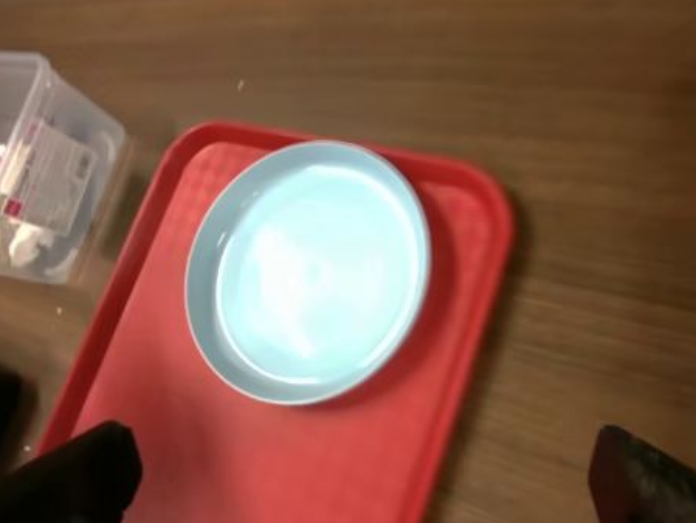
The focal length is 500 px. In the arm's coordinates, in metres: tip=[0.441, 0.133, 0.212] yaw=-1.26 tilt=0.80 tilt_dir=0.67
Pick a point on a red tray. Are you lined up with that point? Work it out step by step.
Red tray: pixel (268, 474)
Going straight down, the gripper lands at: (486, 432)
Offset right in the image ≈ -0.143 m
Offset up in the image ≈ -0.029 m
Image right, in the arm's axes = (cos(yaw), sin(yaw)) = (cos(-1.26), sin(-1.26)) = (0.306, -0.952)
Image up, in the arm's axes = (-sin(yaw), cos(yaw)) = (0.952, 0.306)
Move = offset right × image right + offset up × image up = -0.143 × (0.306, -0.952) + (-0.029) × (0.952, 0.306) = (-0.071, 0.127) m
Target = tip + move = (0.441, 0.133) + (-0.071, 0.127) = (0.370, 0.260) m
Distance to move = √((-0.071)² + 0.127²) = 0.145 m
Lined up (within 0.02 m)? 0.145 ≥ 0.02, so no
